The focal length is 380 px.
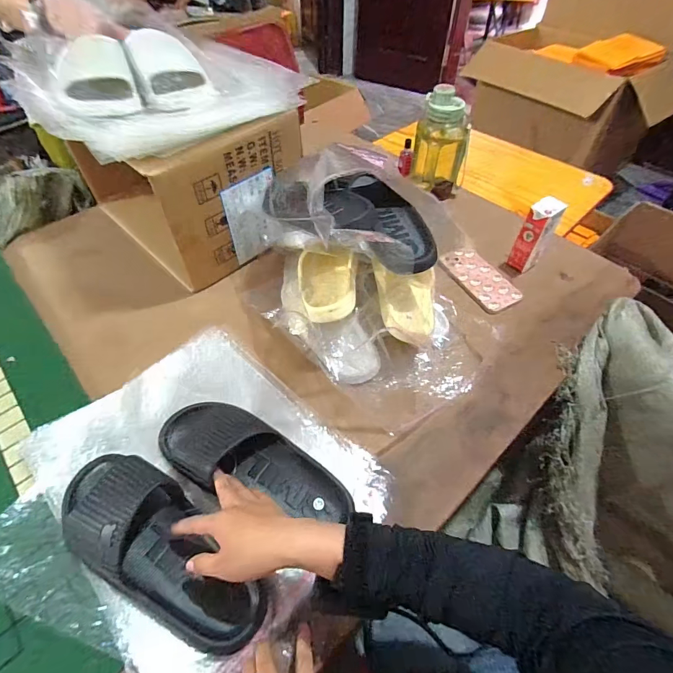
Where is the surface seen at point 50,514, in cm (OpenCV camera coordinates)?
(-33.1, 20.6, 44.0)

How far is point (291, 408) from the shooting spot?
55.5 cm

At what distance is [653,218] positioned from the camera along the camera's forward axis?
1.133 metres

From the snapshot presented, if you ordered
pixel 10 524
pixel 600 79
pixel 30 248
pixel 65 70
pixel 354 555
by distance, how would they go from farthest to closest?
pixel 600 79
pixel 30 248
pixel 65 70
pixel 10 524
pixel 354 555

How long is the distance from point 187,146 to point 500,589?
0.619 m

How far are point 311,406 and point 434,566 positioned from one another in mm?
285

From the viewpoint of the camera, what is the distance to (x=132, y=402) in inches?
21.62

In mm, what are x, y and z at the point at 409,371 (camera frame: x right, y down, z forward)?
(113, 54, 584)

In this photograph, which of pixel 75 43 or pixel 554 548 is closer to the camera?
pixel 75 43

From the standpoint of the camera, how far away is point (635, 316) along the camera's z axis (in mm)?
587

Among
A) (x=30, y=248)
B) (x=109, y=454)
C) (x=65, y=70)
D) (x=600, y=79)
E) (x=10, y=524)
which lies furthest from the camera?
(x=600, y=79)

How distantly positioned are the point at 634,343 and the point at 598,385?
0.078m

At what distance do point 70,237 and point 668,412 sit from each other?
3.517 feet

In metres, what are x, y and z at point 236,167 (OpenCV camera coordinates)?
(-0.159, -0.268, 0.603)

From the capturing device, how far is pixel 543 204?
0.645 m

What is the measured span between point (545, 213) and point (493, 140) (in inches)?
19.96

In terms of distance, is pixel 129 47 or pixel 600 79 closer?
pixel 129 47

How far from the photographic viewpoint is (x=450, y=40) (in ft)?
7.387

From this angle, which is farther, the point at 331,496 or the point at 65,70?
the point at 65,70

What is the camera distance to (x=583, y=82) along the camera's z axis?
1.358 m

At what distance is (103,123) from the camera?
20.91 inches

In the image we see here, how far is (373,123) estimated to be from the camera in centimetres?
243.4

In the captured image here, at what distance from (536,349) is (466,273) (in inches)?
7.39
